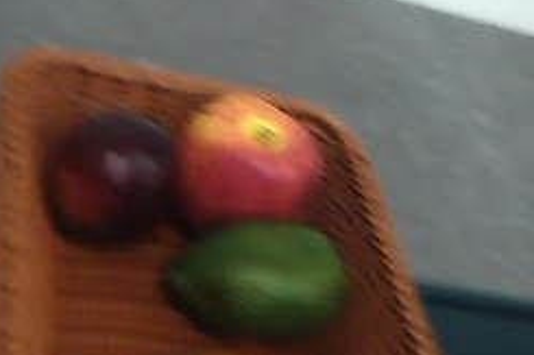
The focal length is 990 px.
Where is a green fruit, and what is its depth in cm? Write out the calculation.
Position in the image: (258, 277)
Endpoints: (166, 280), (345, 280)
Size in pixels = 345 - 166 = 179 px
Physical size ≈ 8.2 cm
Depth = focal length * physical size / size in pixels = 990 * 8.2 / 179 = 45.4 cm
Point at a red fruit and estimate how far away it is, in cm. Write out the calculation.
Position in the image: (114, 168)
Endpoints: (111, 112), (111, 240)
Size in pixels = 240 - 112 = 128 px
Physical size ≈ 6.0 cm
Depth = focal length * physical size / size in pixels = 990 * 6.0 / 128 = 46.4 cm
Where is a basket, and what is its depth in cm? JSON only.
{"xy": [79, 325], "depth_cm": 43.7}
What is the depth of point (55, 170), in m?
0.457
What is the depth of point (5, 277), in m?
0.375
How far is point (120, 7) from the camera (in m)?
0.671
